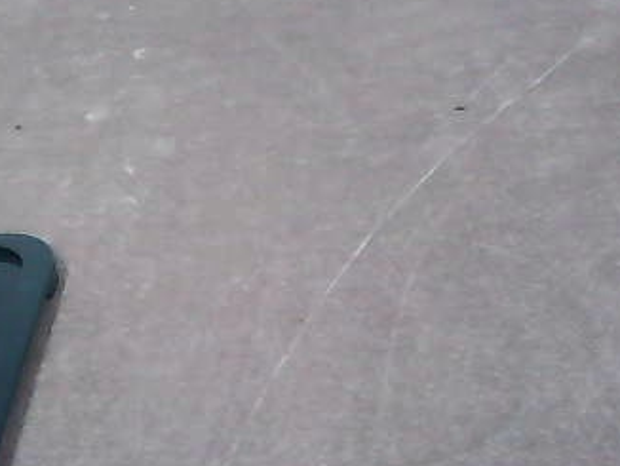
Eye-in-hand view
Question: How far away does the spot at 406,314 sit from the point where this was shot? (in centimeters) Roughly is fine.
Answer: 32 centimeters

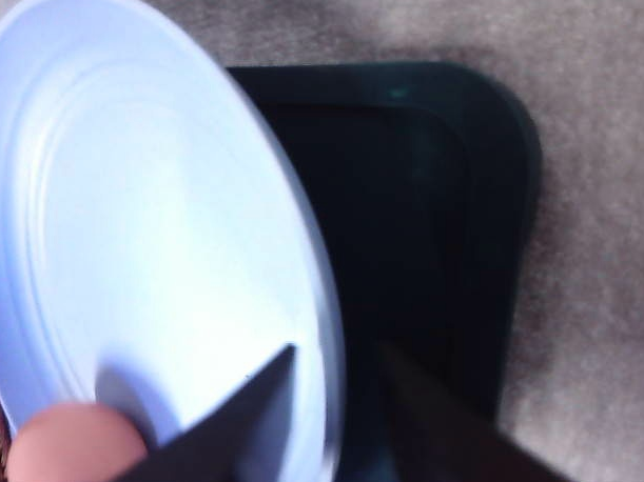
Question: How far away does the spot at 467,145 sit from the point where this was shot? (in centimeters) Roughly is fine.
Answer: 10 centimeters

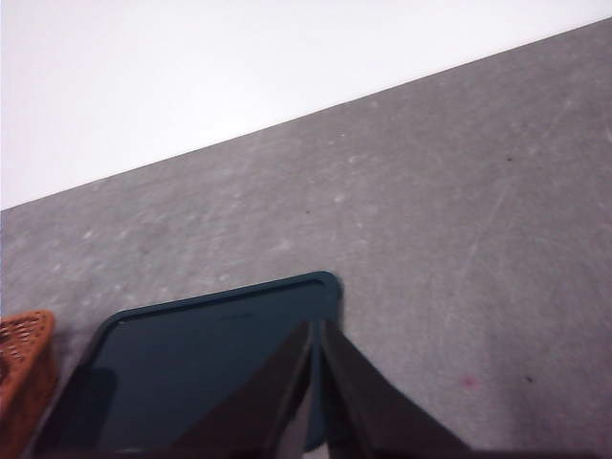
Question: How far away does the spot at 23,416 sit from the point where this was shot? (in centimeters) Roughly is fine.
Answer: 38 centimeters

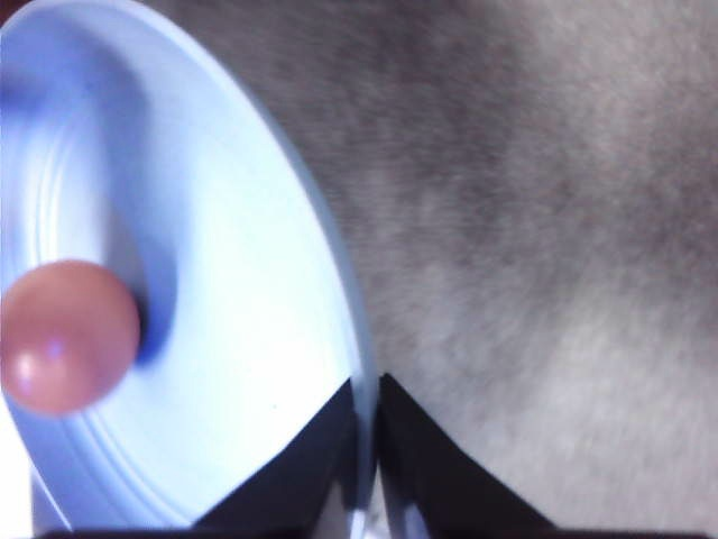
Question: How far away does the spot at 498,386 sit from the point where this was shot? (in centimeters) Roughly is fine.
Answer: 17 centimeters

